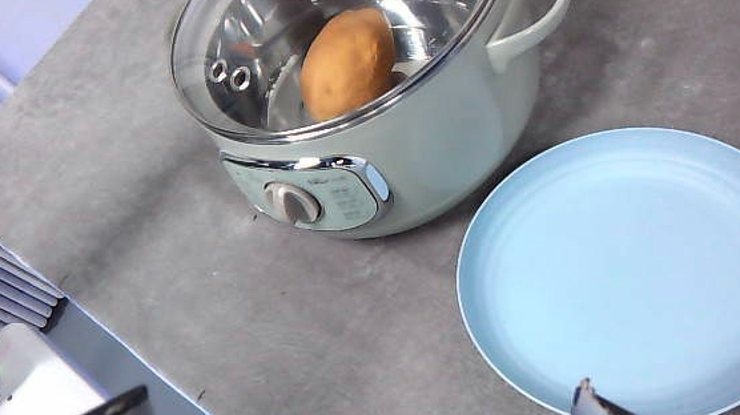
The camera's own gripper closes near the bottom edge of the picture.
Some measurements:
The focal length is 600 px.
- The gripper must shift which way to line up with the plate located at 628,268, left or right?
a. right
b. left
- a. right
